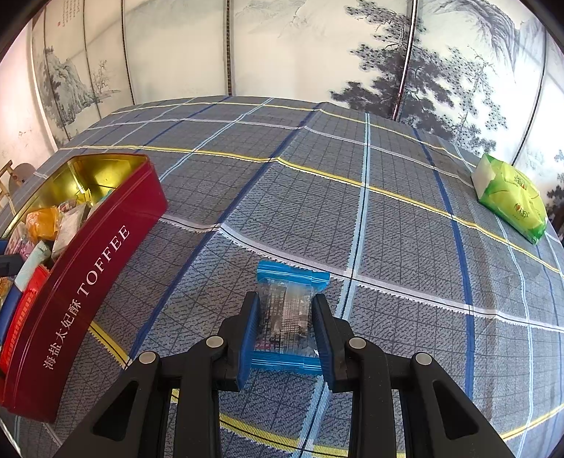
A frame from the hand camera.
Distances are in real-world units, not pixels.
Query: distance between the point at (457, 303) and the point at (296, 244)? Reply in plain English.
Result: The straight-line distance between the point at (457, 303) and the point at (296, 244) is 13.4 centimetres.
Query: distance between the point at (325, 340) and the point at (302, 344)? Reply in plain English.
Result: The straight-line distance between the point at (325, 340) and the point at (302, 344) is 2.0 centimetres.
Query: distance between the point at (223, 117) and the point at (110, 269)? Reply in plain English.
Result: The straight-line distance between the point at (223, 117) and the point at (110, 269) is 31.1 centimetres.
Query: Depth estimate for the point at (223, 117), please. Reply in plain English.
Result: From the lens, the point at (223, 117) is about 34.3 centimetres away.
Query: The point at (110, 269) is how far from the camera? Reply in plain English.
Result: The estimated depth of the point at (110, 269) from the camera is 12.4 centimetres.
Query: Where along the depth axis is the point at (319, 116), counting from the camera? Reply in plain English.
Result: The point at (319, 116) sits 34.9 centimetres from the camera.
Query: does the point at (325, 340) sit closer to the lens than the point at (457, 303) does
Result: yes
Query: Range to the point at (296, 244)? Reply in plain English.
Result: From the lens, the point at (296, 244) is about 15.9 centimetres away.
